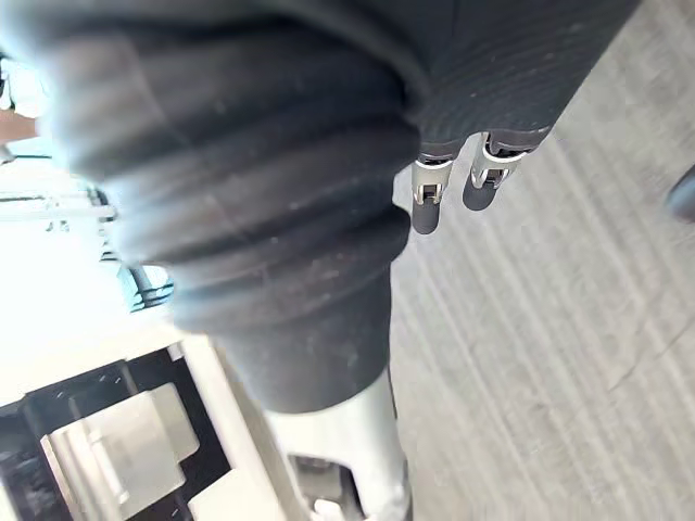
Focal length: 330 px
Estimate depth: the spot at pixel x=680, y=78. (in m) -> 0.356 metres
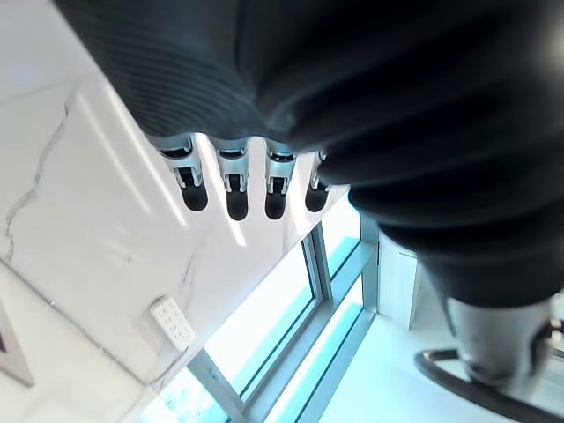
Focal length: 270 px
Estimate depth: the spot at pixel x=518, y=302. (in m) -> 0.132 metres
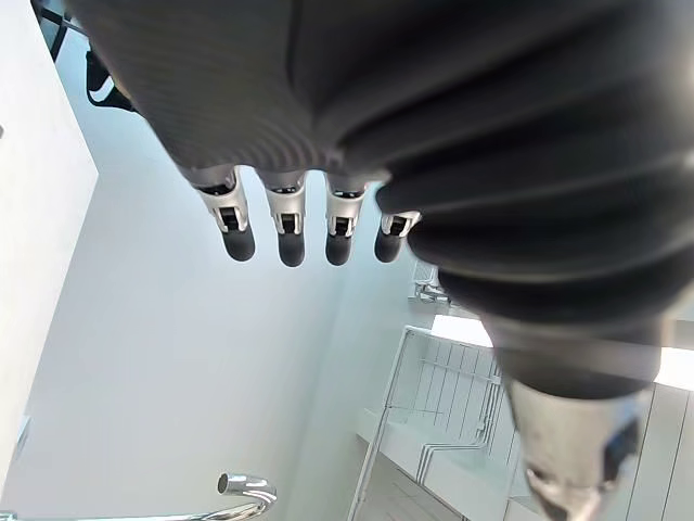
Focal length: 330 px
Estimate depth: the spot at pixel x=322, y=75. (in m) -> 0.058 metres
